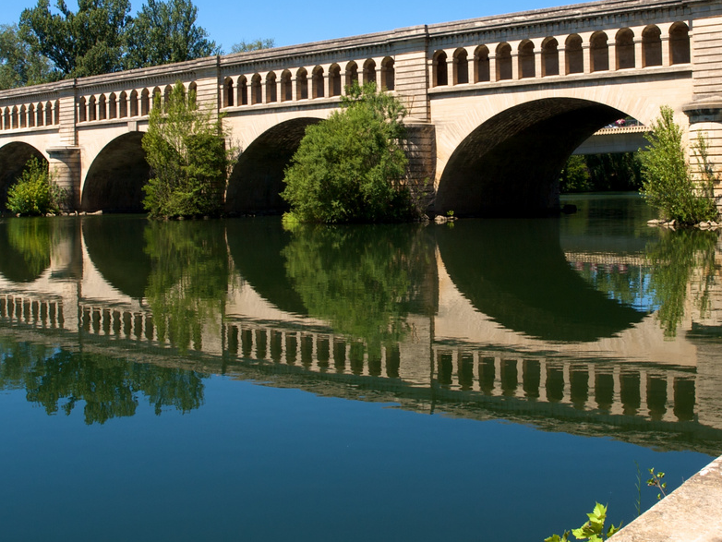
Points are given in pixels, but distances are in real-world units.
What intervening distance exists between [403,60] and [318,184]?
21.1ft

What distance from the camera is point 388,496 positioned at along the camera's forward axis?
6242 mm

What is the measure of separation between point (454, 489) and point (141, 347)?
6826 mm

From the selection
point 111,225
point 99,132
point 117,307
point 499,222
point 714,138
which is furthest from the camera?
point 99,132

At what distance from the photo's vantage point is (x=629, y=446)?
23.0 feet

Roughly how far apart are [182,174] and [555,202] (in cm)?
1862

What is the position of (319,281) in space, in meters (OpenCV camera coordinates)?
(-0.79, 0.18, 18.46)

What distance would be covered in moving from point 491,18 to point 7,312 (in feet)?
77.4

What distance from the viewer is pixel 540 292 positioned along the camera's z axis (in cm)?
1600

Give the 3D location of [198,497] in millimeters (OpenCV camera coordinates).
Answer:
(-1071, 1503, 6506)

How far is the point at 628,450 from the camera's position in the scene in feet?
22.7

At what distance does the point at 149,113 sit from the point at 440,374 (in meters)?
44.5

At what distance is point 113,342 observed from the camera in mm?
12651

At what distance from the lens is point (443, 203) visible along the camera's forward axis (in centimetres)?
3772

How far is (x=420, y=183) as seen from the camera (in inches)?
1453

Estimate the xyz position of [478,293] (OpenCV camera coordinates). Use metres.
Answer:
(2.06, 0.38, 16.06)

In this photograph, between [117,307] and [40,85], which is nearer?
[117,307]

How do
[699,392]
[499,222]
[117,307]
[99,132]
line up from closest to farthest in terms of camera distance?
1. [699,392]
2. [117,307]
3. [499,222]
4. [99,132]

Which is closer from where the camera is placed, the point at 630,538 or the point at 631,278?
the point at 630,538

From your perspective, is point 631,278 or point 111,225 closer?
point 631,278

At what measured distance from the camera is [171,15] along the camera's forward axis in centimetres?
7740

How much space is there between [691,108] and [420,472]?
79.3 ft

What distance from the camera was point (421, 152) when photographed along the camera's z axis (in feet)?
120
